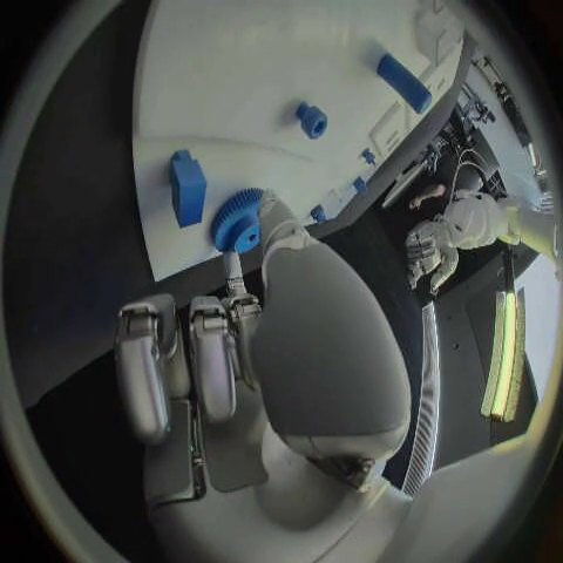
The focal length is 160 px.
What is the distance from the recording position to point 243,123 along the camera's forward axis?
0.201 ft

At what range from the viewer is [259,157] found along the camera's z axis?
3.66 inches

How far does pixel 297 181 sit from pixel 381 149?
0.163m

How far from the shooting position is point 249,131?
67 millimetres

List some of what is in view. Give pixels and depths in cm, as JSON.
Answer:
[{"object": "gear", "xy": [239, 218], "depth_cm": 11.7}, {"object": "blue block", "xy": [187, 187], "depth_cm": 5.3}]

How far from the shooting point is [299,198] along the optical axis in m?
0.182

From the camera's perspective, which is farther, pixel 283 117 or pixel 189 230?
pixel 189 230

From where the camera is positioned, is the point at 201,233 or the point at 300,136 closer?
the point at 300,136

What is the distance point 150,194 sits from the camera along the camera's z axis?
0.208ft

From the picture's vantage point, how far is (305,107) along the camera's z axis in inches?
2.50

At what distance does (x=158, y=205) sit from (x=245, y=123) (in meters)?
0.061

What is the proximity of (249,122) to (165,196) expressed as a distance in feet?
0.183

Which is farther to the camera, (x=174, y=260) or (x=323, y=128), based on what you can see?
(x=174, y=260)

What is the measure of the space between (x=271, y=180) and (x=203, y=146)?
70 mm

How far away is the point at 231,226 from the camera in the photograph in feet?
0.387

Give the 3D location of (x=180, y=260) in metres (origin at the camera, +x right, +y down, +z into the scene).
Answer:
(-0.089, -0.015, 0.128)

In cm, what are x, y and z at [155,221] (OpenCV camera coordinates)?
(-7.7, -3.0, 8.0)

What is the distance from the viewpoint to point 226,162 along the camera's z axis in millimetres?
80
